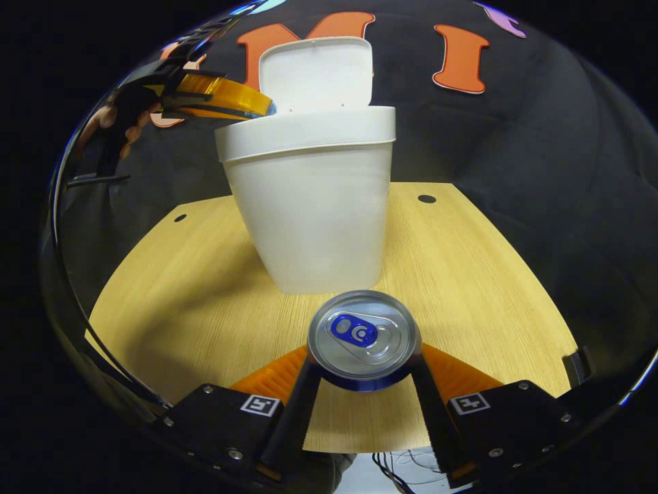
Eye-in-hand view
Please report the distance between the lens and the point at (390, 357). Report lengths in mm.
~102 mm
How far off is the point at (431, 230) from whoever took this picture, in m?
~0.408 m
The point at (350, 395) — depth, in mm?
~185 mm
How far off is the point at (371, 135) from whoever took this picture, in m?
~0.160 m
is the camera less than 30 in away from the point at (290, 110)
yes
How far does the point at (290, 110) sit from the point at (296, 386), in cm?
~38.7 cm
